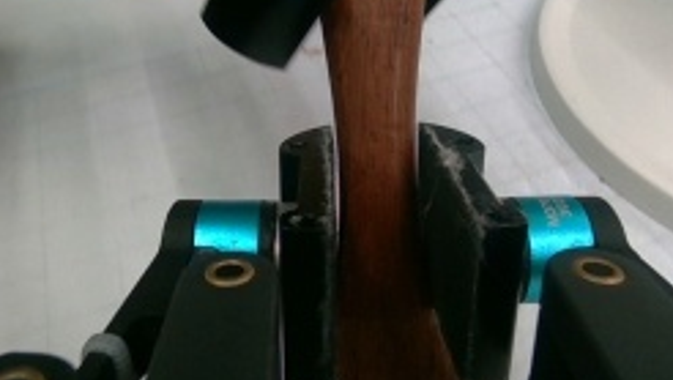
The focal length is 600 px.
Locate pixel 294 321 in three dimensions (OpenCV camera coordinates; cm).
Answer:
(-0.5, 1.6, 7.6)

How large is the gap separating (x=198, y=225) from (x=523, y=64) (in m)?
0.210

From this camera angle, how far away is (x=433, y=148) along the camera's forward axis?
89 millimetres

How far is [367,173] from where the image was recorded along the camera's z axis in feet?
0.290

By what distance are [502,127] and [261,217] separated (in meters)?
0.173

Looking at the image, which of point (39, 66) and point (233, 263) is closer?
point (233, 263)

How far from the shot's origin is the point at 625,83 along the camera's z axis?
22.9cm

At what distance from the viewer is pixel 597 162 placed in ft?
0.694

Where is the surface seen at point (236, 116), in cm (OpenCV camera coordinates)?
(-4.0, -3.0, 23.8)

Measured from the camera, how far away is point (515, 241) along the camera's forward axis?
71 millimetres

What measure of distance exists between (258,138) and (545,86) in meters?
0.114

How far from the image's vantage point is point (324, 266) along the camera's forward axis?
0.073 metres

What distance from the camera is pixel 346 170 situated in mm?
89

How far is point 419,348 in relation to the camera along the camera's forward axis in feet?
0.291

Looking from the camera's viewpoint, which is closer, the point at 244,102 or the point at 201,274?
the point at 201,274

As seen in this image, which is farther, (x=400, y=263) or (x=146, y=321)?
(x=400, y=263)

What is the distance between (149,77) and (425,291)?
0.200 meters

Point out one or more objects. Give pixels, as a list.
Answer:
- dark brown wooden spoon (378, 75)
